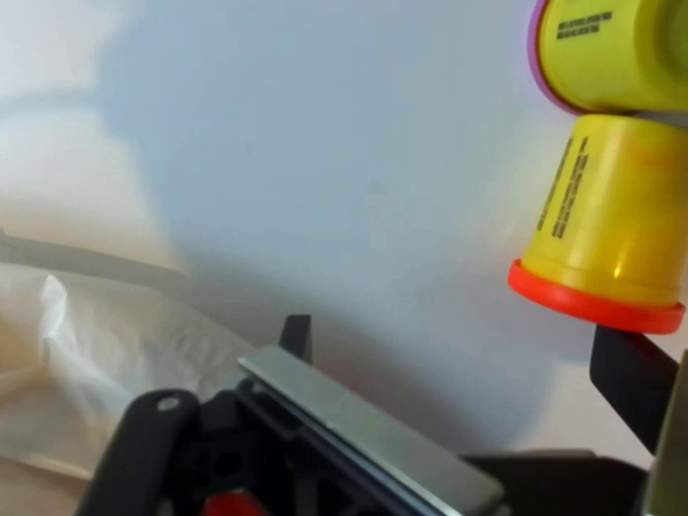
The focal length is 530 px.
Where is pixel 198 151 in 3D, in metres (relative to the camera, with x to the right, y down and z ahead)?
(-0.051, -0.037, 0.186)

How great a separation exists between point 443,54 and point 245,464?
0.135 metres

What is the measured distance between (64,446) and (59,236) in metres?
0.076

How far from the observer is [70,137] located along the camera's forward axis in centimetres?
18.7

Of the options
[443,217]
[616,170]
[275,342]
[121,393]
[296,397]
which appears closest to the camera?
[296,397]

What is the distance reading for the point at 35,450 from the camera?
6.72 inches

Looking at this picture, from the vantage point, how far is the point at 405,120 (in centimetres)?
17.8

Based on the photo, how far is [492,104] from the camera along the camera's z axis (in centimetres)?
17.5

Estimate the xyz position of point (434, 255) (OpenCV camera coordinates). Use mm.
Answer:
(34, -1, 194)

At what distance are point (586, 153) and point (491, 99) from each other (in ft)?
0.126

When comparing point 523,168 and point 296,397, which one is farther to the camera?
point 523,168

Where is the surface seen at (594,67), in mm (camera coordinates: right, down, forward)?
(65, -49, 135)

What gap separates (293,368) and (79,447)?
99 mm

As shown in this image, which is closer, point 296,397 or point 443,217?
point 296,397

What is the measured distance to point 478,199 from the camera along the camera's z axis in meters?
0.186

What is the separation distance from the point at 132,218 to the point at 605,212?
0.159 meters

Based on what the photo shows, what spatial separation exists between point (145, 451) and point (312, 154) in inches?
4.71

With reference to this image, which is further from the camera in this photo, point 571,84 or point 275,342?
point 275,342

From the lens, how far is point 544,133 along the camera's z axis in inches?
6.96

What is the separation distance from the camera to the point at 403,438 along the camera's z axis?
8.7 cm

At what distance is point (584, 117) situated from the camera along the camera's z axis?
0.509ft

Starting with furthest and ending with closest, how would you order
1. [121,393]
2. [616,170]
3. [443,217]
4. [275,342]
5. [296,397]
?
[275,342] > [443,217] > [121,393] > [616,170] > [296,397]

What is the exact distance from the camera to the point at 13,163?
191 millimetres
